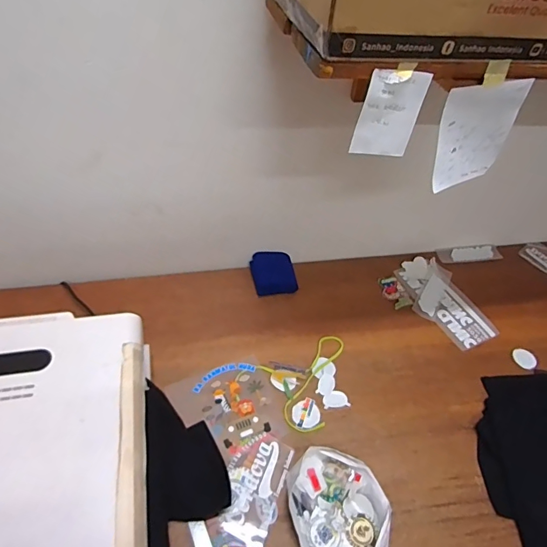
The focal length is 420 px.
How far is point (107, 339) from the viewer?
0.752 metres

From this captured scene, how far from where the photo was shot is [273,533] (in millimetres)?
745

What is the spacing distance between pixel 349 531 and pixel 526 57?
761mm

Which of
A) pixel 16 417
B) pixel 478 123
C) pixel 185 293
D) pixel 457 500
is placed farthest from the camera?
pixel 185 293

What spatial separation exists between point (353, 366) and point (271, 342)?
196 mm

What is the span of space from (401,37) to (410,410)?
0.729 metres

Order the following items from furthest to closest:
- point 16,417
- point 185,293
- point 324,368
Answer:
point 185,293 → point 324,368 → point 16,417

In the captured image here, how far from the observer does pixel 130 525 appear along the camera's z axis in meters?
0.584

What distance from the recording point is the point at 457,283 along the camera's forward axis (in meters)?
1.188

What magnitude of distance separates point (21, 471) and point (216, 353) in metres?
0.433

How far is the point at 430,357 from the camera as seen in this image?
100.6 centimetres

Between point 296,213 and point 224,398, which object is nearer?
point 224,398

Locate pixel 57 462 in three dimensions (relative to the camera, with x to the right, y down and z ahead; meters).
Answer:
(-0.322, 0.281, 0.633)

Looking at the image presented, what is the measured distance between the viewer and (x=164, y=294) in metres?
1.083

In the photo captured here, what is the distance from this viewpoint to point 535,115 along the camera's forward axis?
105.0cm

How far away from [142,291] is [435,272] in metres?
0.803

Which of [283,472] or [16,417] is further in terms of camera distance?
[283,472]

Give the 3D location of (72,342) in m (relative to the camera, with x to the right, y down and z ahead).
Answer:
(-0.355, 0.122, 0.747)

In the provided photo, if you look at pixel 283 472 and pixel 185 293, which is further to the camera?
pixel 185 293

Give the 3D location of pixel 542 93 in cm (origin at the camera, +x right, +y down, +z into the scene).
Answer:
(64.4, -43.2, 101.6)

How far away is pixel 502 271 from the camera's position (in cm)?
124.4

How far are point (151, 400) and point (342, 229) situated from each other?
664mm

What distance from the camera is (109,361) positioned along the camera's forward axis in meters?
0.727
